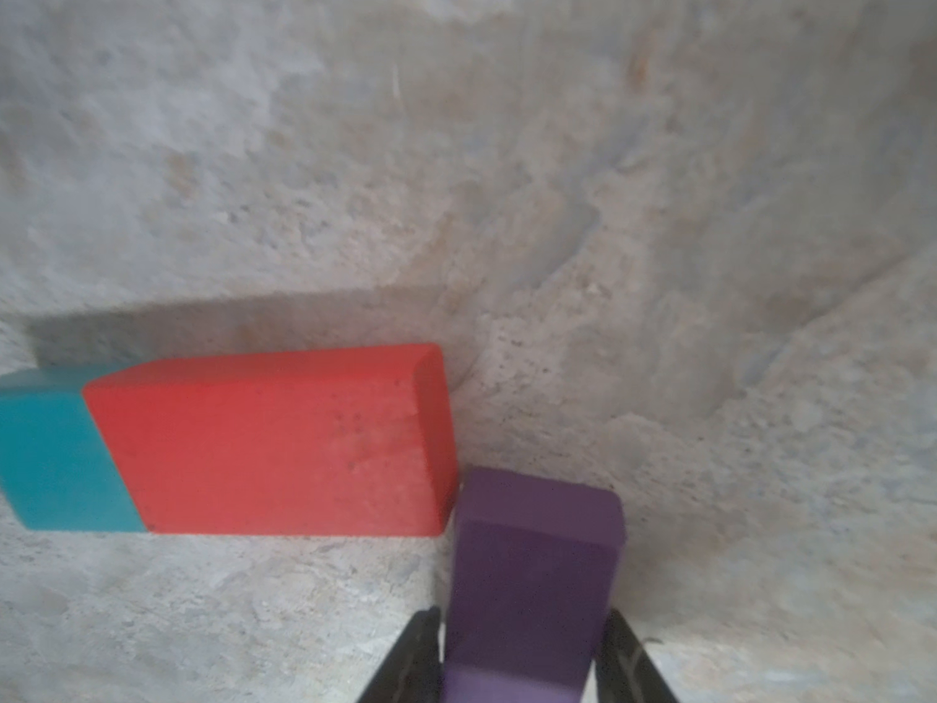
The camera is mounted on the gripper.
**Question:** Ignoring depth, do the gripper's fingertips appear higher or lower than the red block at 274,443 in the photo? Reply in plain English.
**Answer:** In the photo, the gripper's fingertips appear lower than the red block at 274,443.

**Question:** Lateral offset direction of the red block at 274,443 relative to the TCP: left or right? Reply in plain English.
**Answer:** The red block at 274,443 lies to the gripper's left.

